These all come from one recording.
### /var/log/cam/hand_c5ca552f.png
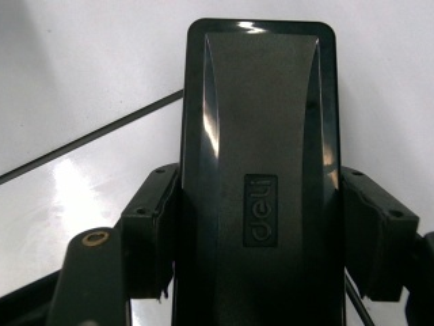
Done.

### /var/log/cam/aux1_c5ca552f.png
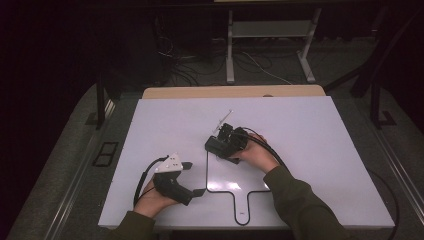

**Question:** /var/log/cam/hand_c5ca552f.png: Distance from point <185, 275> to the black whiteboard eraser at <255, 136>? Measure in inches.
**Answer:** 1.6 inches

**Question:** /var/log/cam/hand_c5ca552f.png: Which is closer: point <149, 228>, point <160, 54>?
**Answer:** point <149, 228>

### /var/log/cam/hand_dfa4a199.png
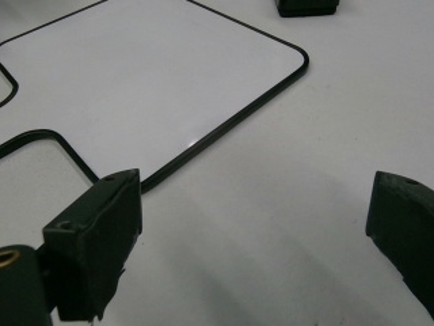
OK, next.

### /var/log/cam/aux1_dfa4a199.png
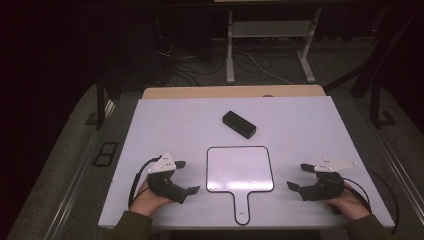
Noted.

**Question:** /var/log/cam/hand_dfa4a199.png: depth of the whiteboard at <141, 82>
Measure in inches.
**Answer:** 7.9 inches

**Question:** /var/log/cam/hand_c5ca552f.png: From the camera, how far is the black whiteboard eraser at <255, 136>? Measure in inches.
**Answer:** 3.1 inches

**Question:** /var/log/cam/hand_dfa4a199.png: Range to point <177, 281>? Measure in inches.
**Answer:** 4.8 inches

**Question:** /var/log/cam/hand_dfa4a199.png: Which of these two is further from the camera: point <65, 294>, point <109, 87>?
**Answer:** point <109, 87>

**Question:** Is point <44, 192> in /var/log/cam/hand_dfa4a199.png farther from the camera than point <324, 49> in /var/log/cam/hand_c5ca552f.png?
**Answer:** yep

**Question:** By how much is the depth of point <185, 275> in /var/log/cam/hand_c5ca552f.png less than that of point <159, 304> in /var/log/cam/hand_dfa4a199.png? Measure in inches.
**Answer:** 1.6 inches

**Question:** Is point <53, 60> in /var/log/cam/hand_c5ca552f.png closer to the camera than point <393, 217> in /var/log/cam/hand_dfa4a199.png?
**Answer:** nope

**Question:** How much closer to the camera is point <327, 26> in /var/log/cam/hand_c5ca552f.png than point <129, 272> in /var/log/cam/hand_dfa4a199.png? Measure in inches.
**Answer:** 1.6 inches

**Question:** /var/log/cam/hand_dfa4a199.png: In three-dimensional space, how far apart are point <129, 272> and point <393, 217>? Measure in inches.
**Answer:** 4.0 inches

